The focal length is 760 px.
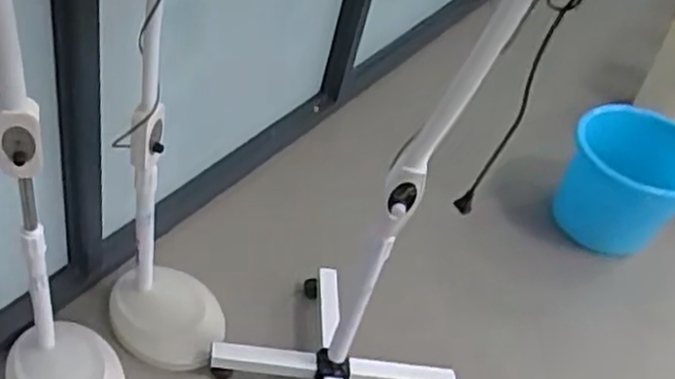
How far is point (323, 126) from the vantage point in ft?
6.92

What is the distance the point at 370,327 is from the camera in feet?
5.59

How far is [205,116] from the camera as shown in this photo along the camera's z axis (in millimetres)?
1605

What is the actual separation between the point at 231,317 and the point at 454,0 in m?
1.20

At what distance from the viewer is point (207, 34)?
1.36m

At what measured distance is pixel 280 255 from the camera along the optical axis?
1.85m

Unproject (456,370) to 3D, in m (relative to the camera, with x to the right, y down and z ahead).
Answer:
(0.238, 0.384, 1.706)

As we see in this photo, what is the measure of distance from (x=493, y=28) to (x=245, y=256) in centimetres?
101.8

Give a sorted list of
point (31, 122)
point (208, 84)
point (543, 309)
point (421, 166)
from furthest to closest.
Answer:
point (543, 309) > point (208, 84) > point (421, 166) > point (31, 122)

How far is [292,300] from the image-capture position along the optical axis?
1821mm

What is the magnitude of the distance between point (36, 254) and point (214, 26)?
0.52m

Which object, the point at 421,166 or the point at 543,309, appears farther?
the point at 543,309

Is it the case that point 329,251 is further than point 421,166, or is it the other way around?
point 329,251

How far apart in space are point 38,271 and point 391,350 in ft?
2.54

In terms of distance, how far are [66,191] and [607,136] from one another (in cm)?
121.5

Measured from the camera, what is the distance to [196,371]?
1627 mm

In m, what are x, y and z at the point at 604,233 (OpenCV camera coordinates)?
(0.585, 0.099, 1.896)

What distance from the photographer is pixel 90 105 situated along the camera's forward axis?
5.015ft

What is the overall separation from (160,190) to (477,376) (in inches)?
31.93

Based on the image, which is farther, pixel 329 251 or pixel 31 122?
pixel 329 251

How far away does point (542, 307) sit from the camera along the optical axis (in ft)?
5.95

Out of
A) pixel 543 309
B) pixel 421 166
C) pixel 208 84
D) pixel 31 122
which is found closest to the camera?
pixel 31 122

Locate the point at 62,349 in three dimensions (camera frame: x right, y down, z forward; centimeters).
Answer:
(-57.3, 33.8, 151.2)
